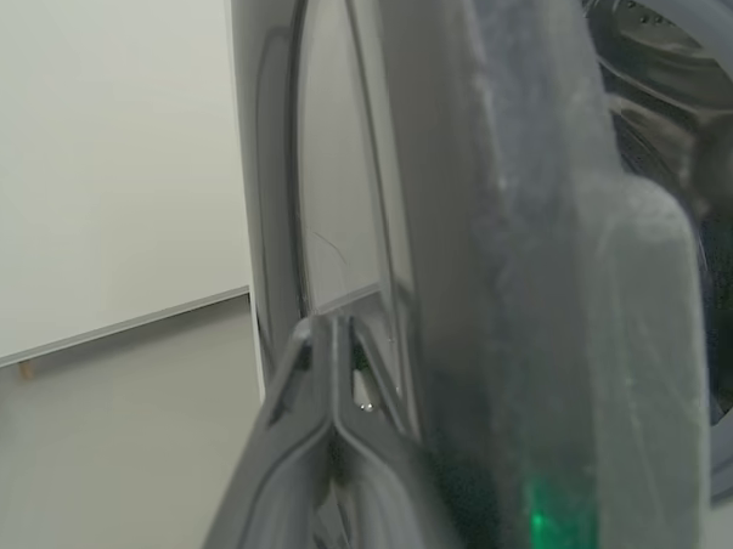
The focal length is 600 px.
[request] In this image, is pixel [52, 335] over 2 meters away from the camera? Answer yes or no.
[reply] no
